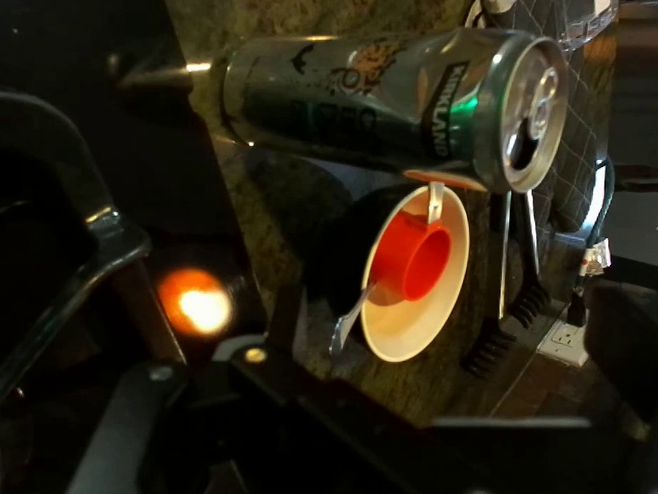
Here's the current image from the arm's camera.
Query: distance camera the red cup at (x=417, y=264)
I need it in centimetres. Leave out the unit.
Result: 33.5
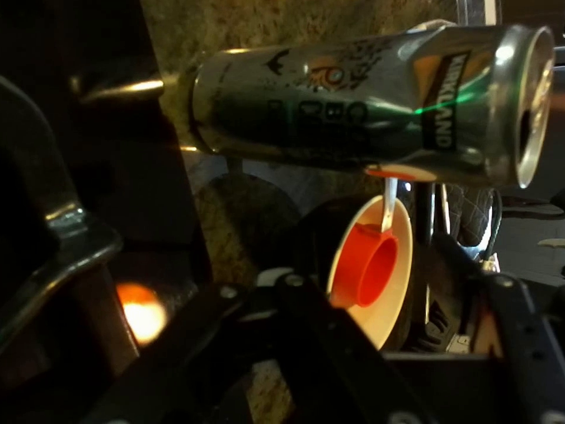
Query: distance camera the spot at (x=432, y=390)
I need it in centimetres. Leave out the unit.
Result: 8.5
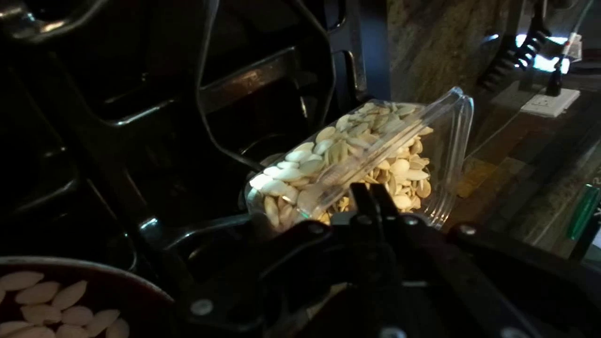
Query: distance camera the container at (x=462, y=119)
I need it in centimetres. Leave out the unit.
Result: 24.1
